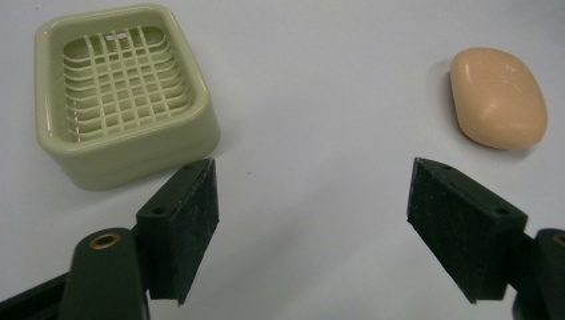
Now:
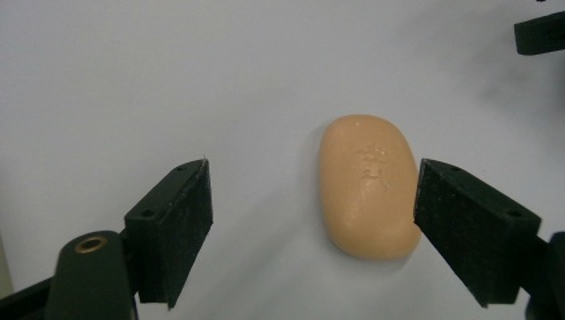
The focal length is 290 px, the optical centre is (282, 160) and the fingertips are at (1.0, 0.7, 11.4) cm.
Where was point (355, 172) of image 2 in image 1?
[490, 79]
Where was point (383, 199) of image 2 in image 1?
[515, 98]
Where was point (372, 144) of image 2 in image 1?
[501, 63]
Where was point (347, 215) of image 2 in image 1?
[482, 110]
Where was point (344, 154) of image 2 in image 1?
[479, 67]
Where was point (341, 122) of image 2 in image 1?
[471, 49]
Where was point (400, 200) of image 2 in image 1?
[529, 101]
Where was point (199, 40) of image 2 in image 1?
out of view
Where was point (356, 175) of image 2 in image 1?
[492, 81]
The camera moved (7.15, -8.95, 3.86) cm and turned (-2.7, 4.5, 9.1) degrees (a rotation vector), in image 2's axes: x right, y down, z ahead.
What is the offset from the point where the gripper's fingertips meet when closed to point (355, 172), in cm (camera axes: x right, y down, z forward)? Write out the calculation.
Match in image 1: (490, 79)
Lens distortion: small
Corrected for the turn = (490, 79) rotated by (2.7, -4.5, -9.1) degrees = (445, 39)
Parallax in y = 39 - 172 = -133 px
Pixels from centre = 39 - 160 = -121 px
Depth = (focal length · move down - pixels from centre · move ahead) / parallax = (290 · (-8.95) - (-121) · 3.86) / (-133) = (-2595.5 - (-467.06)) / (-133) = -2128.44 / (-133) = 16.0 cm
Right of the camera = (x - centre x) · depth / focal length = (355 - 282) · 16.0 / 290 = 4.0 cm
Down from the camera = (y - centre y) · depth / focal length = (172 - 160) · 16.0 / 290 = 0.7 cm
From the fingertips = (right, down, depth) - fingertips = (4.0, 0.7, 16.0) - (1.0, 0.7, 11.4) = (3.0, 0.0, 4.6) cm
Between the fingers? no
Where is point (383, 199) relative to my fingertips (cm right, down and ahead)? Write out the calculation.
Match in image 1: (515, 98)
Lens distortion: small
Corrected for the turn = (515, 98) rotated by (2.7, -4.5, -9.1) degrees = (470, 54)
Parallax in y = 54 - 199 = -145 px
Pixels from centre = 54 - 160 = -106 px
Depth = (focal length · move down - pixels from centre · move ahead) / parallax = (290 · (-8.95) - (-106) · 3.86) / (-145) = (-2595.5 - (-409.16)) / (-145) = -2186.34 / (-145) = 15.1 cm
Right of the camera = (x - centre x) · depth / focal length = (383 - 282) · 15.1 / 290 = 5.3 cm
Down from the camera = (y - centre y) · depth / focal length = (199 - 160) · 15.1 / 290 = 2.0 cm
From the fingertips = (right, down, depth) - fingertips = (5.3, 2.0, 15.1) - (1.0, 0.7, 11.4) = (4.3, 1.3, 3.7) cm
Between the fingers? no
